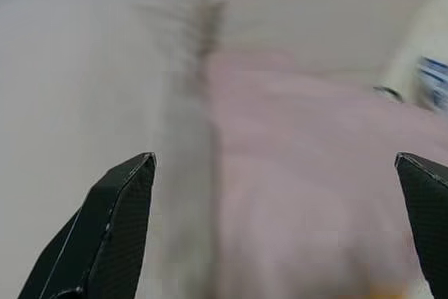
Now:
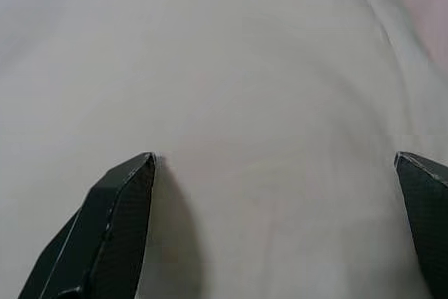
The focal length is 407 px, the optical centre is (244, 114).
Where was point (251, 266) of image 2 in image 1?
out of view
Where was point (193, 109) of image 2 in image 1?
hidden
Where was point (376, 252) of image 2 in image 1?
out of view
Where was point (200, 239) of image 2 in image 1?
out of view
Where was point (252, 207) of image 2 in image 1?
out of view
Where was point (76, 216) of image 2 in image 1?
on the gripper
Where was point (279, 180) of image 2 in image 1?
out of view
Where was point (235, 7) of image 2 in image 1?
hidden
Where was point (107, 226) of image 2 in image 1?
on the gripper
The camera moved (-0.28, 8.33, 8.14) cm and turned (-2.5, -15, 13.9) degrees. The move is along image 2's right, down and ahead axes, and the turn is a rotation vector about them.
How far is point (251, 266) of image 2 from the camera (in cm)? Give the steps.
Match in image 1: out of view, so can't triangulate
Depth by eye ≈ 10.2 cm
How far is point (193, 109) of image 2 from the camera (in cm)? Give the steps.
Match in image 1: hidden, so can't triangulate
Depth by eye ≈ 11.7 cm
